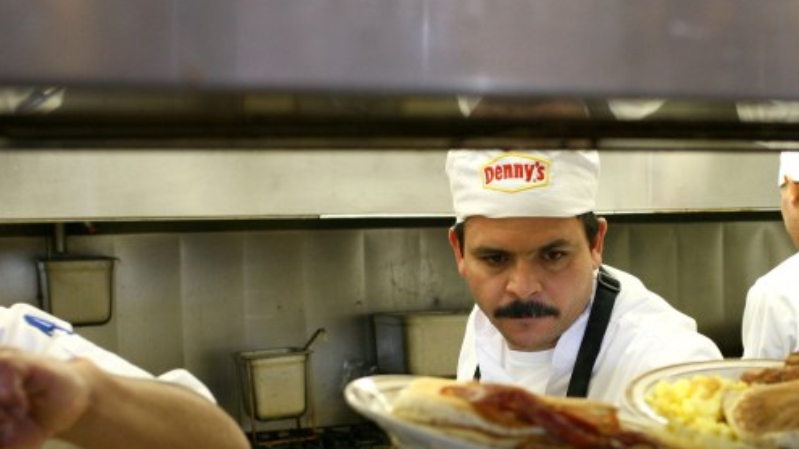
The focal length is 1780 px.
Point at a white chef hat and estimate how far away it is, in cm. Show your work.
Pixel: (522, 183)
Edge pixels: (449, 183), (598, 181)
Size in pixels = √((598 - 449)² + (183 - 181)²) = 149 px
Actual size ≈ 18.3 cm
Distance from the camera = focal length × actual size / size in pixels = 1780 × 18.3 / 149 = 218.6 cm
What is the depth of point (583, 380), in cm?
236.1
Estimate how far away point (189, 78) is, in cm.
76.4
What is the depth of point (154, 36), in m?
0.755
